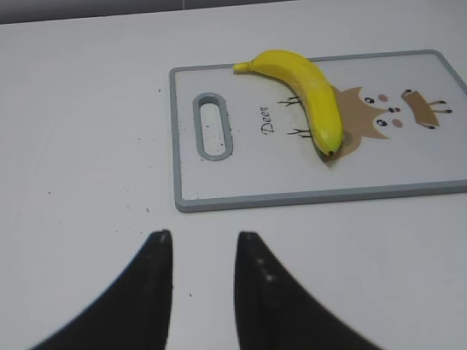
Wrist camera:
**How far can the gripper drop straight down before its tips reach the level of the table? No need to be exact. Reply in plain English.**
The tool tip's height over the table is 23 cm.

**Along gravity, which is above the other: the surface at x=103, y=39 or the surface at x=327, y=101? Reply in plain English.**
Of the surface at x=103, y=39 and the surface at x=327, y=101, the surface at x=327, y=101 is higher.

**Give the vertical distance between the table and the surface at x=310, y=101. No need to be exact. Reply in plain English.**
Relative to the table, the height of the surface at x=310, y=101 is 3 cm.

